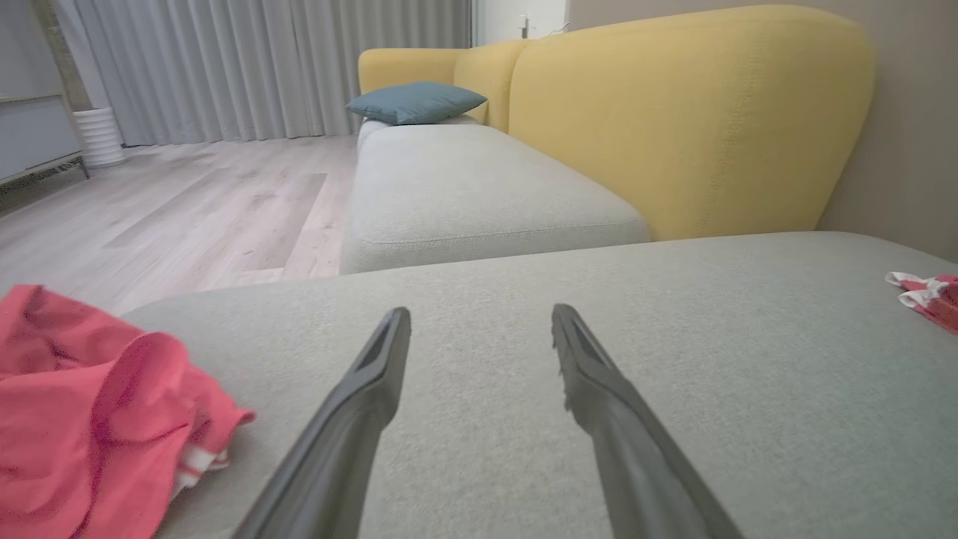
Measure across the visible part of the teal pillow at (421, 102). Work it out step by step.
True span ≈ 64.4 cm
Endpoints: (346, 106), (485, 100)
Span in pixels = √((485 − 346)² + (106 − 100)²) = 139 px
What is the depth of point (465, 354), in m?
0.277
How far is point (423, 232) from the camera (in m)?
0.587
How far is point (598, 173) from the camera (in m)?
0.894
